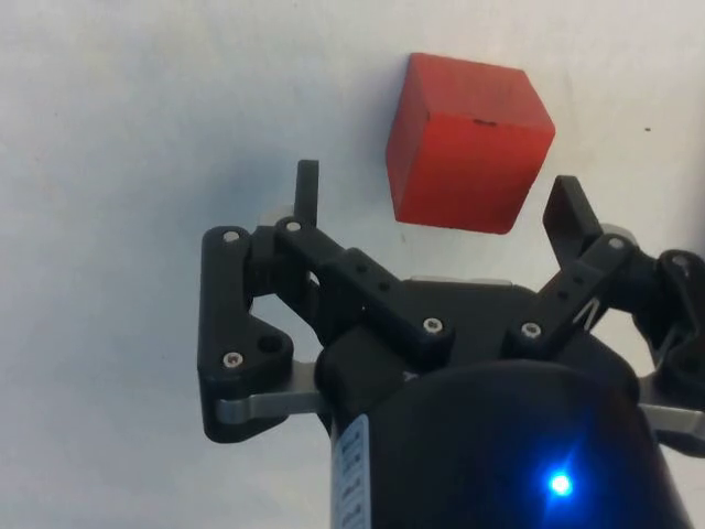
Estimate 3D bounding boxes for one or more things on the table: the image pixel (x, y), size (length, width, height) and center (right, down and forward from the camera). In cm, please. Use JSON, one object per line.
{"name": "red cube", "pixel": [468, 142], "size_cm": [4.8, 4.8, 5.3], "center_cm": [4.2, -5.0, 27.1]}

